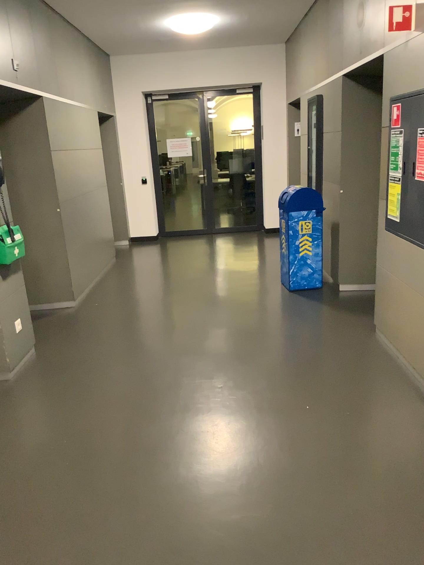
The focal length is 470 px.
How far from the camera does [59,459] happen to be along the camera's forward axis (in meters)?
2.47

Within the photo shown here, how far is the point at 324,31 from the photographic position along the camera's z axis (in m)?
4.75

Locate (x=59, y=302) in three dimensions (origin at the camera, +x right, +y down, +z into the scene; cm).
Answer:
(-159, 27, 492)

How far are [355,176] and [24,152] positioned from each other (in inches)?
125

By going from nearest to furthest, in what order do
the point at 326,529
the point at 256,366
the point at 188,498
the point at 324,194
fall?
1. the point at 326,529
2. the point at 188,498
3. the point at 256,366
4. the point at 324,194

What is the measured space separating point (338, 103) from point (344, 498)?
3542 mm

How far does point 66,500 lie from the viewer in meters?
2.17

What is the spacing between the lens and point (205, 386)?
10.3 feet

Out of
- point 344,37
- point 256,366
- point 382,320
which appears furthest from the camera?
point 344,37

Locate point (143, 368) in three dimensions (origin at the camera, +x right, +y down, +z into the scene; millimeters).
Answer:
(-493, 674, 3424)

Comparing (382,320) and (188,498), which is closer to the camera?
(188,498)

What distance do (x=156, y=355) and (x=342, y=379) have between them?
139 cm

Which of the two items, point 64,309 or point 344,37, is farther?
point 64,309

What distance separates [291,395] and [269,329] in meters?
1.10

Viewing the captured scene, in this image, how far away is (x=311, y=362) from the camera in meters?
3.36

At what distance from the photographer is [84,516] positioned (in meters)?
2.07

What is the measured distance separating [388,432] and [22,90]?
12.0ft

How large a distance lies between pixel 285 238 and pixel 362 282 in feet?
2.98

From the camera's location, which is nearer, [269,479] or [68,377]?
[269,479]

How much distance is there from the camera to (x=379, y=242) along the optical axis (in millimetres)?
3658

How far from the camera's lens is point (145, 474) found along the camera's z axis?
231 centimetres

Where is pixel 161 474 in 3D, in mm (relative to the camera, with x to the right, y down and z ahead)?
(-245, 975, 2305)

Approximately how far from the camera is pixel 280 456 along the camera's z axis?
2.38m
